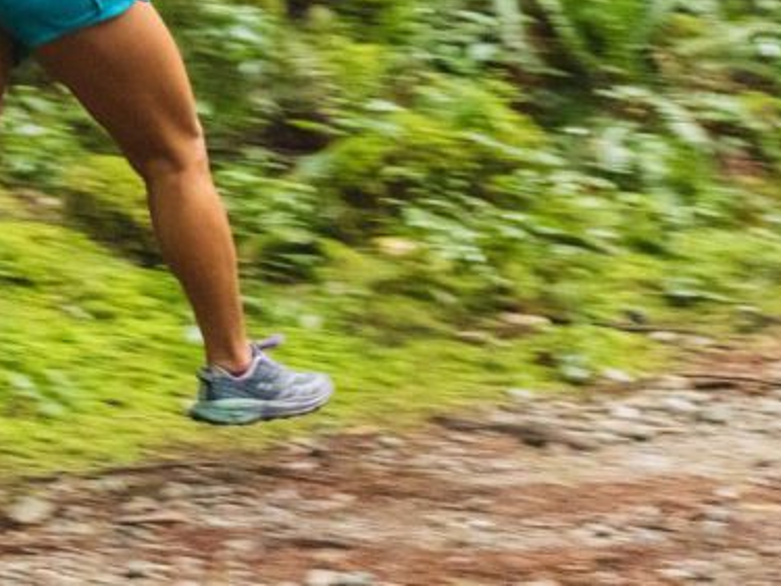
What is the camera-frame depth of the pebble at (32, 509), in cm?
953.9
